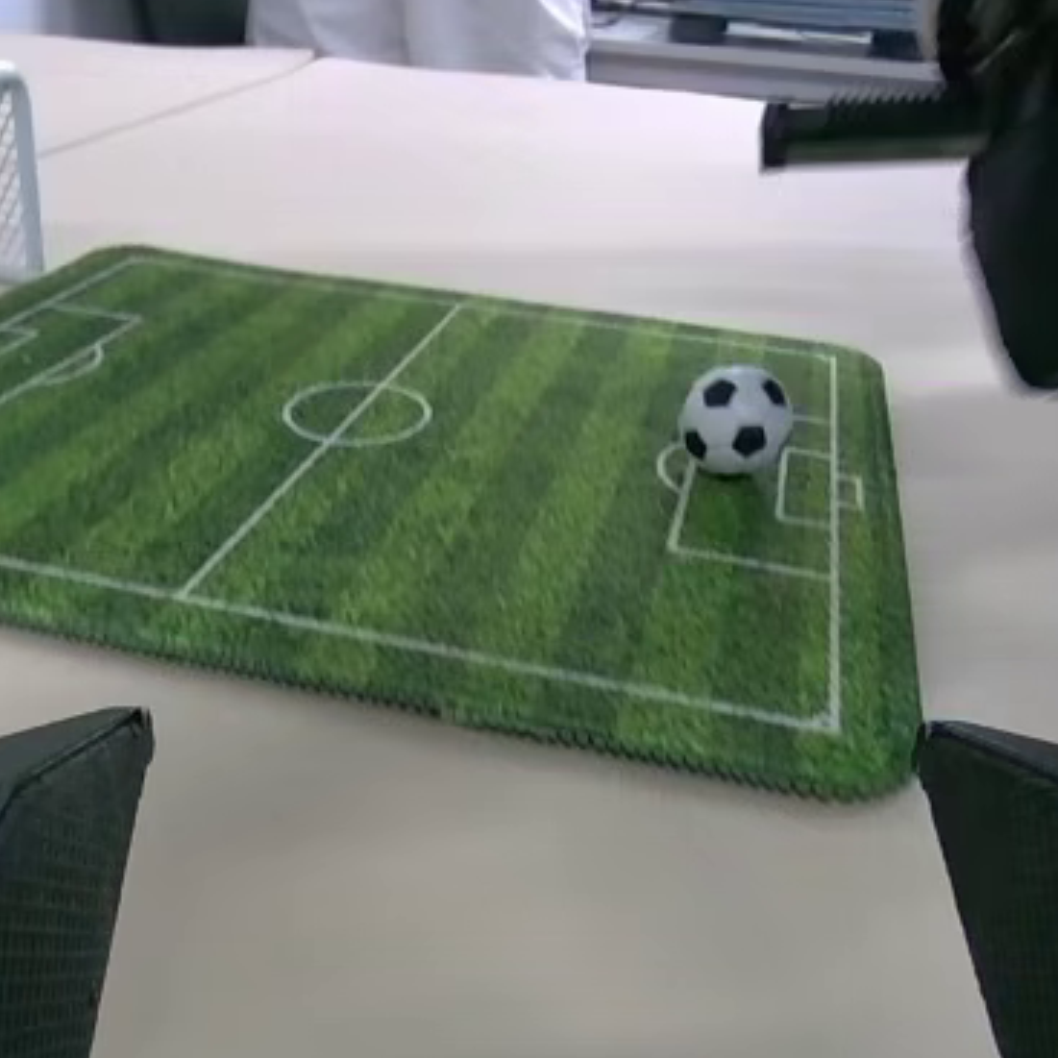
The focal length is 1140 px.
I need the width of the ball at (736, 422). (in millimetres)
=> I'd put it at 24 millimetres.
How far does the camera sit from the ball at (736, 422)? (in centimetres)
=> 23.3 centimetres.
